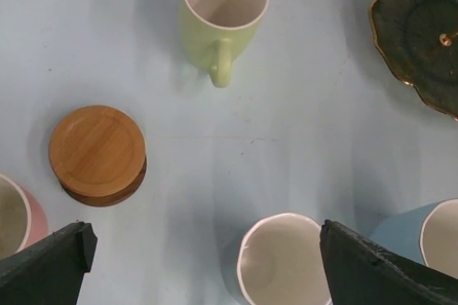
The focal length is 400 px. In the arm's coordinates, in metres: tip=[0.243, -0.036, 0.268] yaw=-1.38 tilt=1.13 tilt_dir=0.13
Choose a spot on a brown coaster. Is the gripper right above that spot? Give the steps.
Brown coaster: pixel (98, 160)
Where the gripper would land: (170, 265)
Error right in the image ≈ -0.072 m
Error up in the image ≈ 0.096 m
Image right, in the arm's axes = (cos(yaw), sin(yaw)) = (cos(-1.38), sin(-1.38)) = (0.190, -0.982)
Image up, in the arm's axes = (-sin(yaw), cos(yaw)) = (0.982, 0.190)
Move = error right · image right + error up · image up = -0.072 · (0.190, -0.982) + 0.096 · (0.982, 0.190) = (0.081, 0.089) m
New position = tip + move = (0.243, -0.036) + (0.081, 0.089) = (0.324, 0.053) m
Distance to move = √(0.081² + 0.089²) = 0.120 m
Lined up (within 0.02 m)? 0.120 ≥ 0.02, so no
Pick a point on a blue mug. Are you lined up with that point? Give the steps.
Blue mug: pixel (454, 237)
Where the gripper would land: (170, 265)
Error right in the image ≈ 0.262 m
Error up in the image ≈ 0.022 m
Image right, in the arm's axes = (cos(yaw), sin(yaw)) = (cos(-1.38), sin(-1.38)) = (0.190, -0.982)
Image up, in the arm's axes = (-sin(yaw), cos(yaw)) = (0.982, 0.190)
Move = error right · image right + error up · image up = 0.262 · (0.190, -0.982) + 0.022 · (0.982, 0.190) = (0.071, -0.253) m
New position = tip + move = (0.243, -0.036) + (0.071, -0.253) = (0.314, -0.289) m
Distance to move = √(0.071² + (-0.253)²) = 0.263 m
Lined up (within 0.02 m)? 0.263 ≥ 0.02, so no
